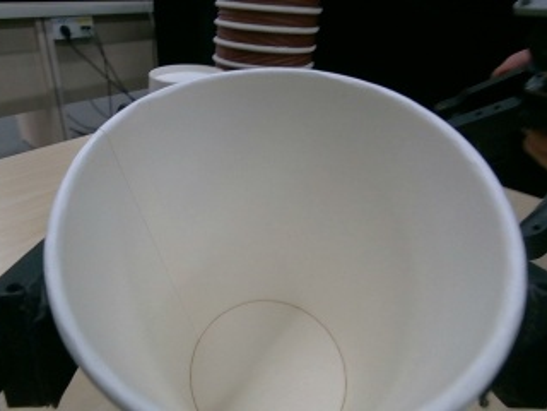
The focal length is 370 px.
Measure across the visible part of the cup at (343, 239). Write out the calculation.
Actual span: about 7.9 cm
Opposite edges: (47, 239), (520, 239)
Span in pixels = 520 - 47 = 473 px
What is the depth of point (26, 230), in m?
0.337
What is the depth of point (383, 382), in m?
0.088
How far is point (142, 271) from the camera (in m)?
0.096
